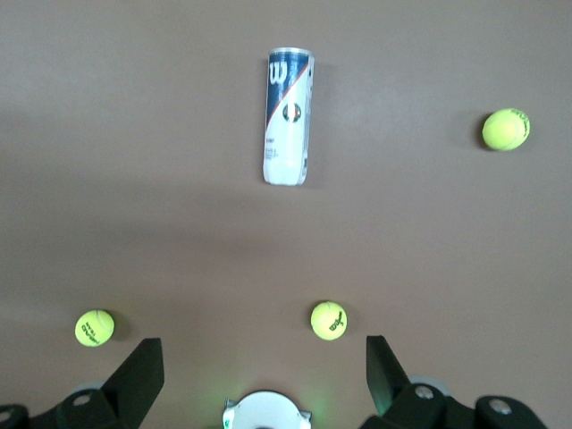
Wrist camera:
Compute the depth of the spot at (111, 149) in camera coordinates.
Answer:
around 25.2 in
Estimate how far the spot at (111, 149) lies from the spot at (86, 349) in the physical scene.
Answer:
around 16.9 in
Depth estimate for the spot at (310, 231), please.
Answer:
around 25.9 in
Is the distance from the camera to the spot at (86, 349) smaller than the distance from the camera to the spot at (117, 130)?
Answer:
nope
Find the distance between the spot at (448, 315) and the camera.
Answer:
around 26.8 in
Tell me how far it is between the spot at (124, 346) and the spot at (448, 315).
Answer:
around 26.3 in
